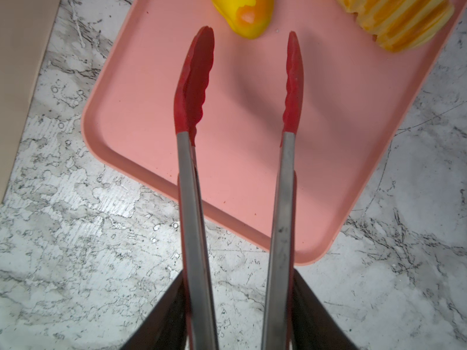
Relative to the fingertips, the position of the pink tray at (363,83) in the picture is higher.
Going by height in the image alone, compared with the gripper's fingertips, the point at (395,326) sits lower.
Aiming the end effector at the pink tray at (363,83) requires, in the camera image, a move up.
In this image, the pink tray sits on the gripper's right.
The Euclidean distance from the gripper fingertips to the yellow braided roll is 23.1 cm.
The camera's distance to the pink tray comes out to 20.3 cm.
